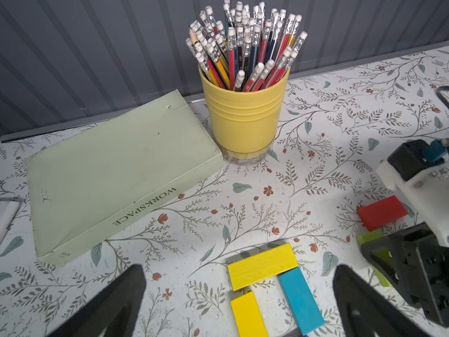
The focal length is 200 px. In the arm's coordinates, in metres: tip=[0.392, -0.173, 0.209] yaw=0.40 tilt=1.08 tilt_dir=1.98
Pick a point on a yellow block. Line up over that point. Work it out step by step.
Yellow block: pixel (270, 263)
Spot straight below the gripper: (239, 296)
Error right in the picture ~ 0.041 m
Error up in the picture ~ 0.035 m
Picture right, in the arm's axes = (cos(yaw), sin(yaw)) = (cos(0.40), sin(0.40)) = (0.921, 0.389)
Picture up, in the arm's axes = (-sin(yaw), cos(yaw)) = (-0.389, 0.921)
Move = error right * picture right + error up * picture up = 0.041 * (0.921, 0.389) + 0.035 * (-0.389, 0.921) = (0.024, 0.048) m
Target = tip + move = (0.392, -0.173) + (0.024, 0.048) = (0.416, -0.125) m
Length of the move = sqrt(0.024**2 + 0.048**2) = 0.054 m
Lined up before the move (within 0.02 m)? 0.054 >= 0.02, so no
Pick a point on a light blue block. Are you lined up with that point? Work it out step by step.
Light blue block: pixel (308, 316)
Spot straight below the gripper: (239, 296)
Error right in the picture ~ 0.079 m
Error up in the picture ~ -0.018 m
Picture right, in the arm's axes = (cos(yaw), sin(yaw)) = (cos(0.40), sin(0.40)) = (0.921, 0.389)
Picture up, in the arm's axes = (-sin(yaw), cos(yaw)) = (-0.389, 0.921)
Move = error right * picture right + error up * picture up = 0.079 * (0.921, 0.389) + (-0.018) * (-0.389, 0.921) = (0.080, 0.014) m
Target = tip + move = (0.392, -0.173) + (0.080, 0.014) = (0.472, -0.159) m
Length of the move = sqrt(0.080**2 + 0.014**2) = 0.081 m
Lined up (within 0.02 m)? 0.081 >= 0.02, so no
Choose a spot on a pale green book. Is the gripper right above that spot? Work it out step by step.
Pale green book: pixel (104, 176)
Spot straight below the gripper: (239, 296)
Error right in the picture ~ -0.205 m
Error up in the picture ~ 0.143 m
Picture right, in the arm's axes = (cos(yaw), sin(yaw)) = (cos(0.40), sin(0.40)) = (0.921, 0.389)
Picture up, in the arm's axes = (-sin(yaw), cos(yaw)) = (-0.389, 0.921)
Move = error right * picture right + error up * picture up = -0.205 * (0.921, 0.389) + 0.143 * (-0.389, 0.921) = (-0.244, 0.052) m
Target = tip + move = (0.392, -0.173) + (-0.244, 0.052) = (0.148, -0.121) m
Length of the move = sqrt((-0.244)**2 + 0.052**2) = 0.249 m
Lined up (within 0.02 m)? 0.249 >= 0.02, so no
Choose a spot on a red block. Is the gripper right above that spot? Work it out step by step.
Red block: pixel (385, 211)
Spot straight below the gripper: (239, 296)
Error right in the picture ~ 0.213 m
Error up in the picture ~ 0.098 m
Picture right, in the arm's axes = (cos(yaw), sin(yaw)) = (cos(0.40), sin(0.40)) = (0.921, 0.389)
Picture up, in the arm's axes = (-sin(yaw), cos(yaw)) = (-0.389, 0.921)
Move = error right * picture right + error up * picture up = 0.213 * (0.921, 0.389) + 0.098 * (-0.389, 0.921) = (0.158, 0.173) m
Target = tip + move = (0.392, -0.173) + (0.158, 0.173) = (0.550, 0.000) m
Length of the move = sqrt(0.158**2 + 0.173**2) = 0.234 m
Lined up (within 0.02 m)? 0.234 >= 0.02, so no
